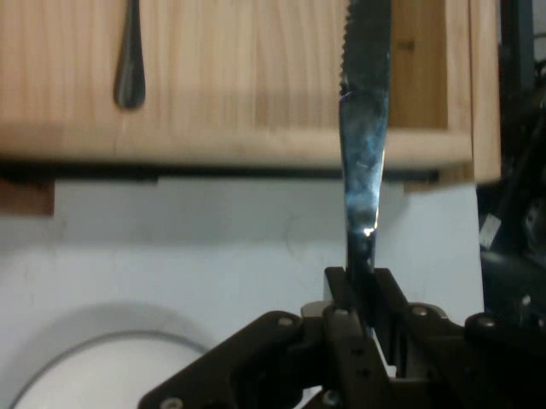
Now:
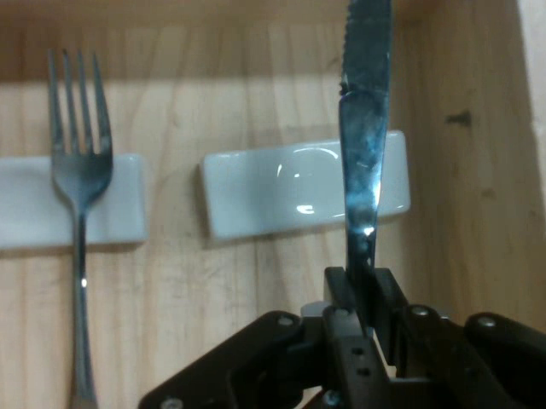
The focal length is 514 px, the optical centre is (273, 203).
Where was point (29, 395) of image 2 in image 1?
[91, 43]
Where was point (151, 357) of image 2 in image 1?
[176, 31]
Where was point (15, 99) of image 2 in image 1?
out of view
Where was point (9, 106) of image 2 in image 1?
out of view
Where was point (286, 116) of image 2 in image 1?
out of view
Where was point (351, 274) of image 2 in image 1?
on the gripper
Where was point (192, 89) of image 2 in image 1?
out of view
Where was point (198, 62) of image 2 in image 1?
out of view
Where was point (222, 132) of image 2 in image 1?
out of view
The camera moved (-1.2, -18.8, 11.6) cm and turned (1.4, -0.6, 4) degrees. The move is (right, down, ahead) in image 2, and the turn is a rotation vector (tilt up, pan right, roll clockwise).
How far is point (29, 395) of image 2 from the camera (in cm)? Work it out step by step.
In image 1: (91, 43)
Lens distortion: small
Corrected for the turn = (91, 43) rotated by (-1.4, 0.6, -4) degrees = (88, 70)
Parallax in y = 70 - 395 = -325 px
Pixels from centre = 70 - 203 = -133 px
Depth = (focal length * move down - pixels from centre * move ahead) / parallax = (514 * (-18.8) - (-133) * 11.6) / (-325) = (-9663.2 - (-1542.8)) / (-325) = -8120.4 / (-325) = 25.0 cm
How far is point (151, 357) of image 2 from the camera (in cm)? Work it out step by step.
In image 1: (176, 31)
Lens distortion: small
Corrected for the turn = (176, 31) rotated by (-1.4, 0.6, -4) degrees = (171, 52)
Parallax in y = 52 - 357 = -305 px
Pixels from centre = 52 - 203 = -151 px
Depth = (focal length * move down - pixels from centre * move ahead) / parallax = (514 * (-18.8) - (-151) * 11.6) / (-305) = (-9663.2 - (-1751.6)) / (-305) = -7911.6 / (-305) = 25.9 cm
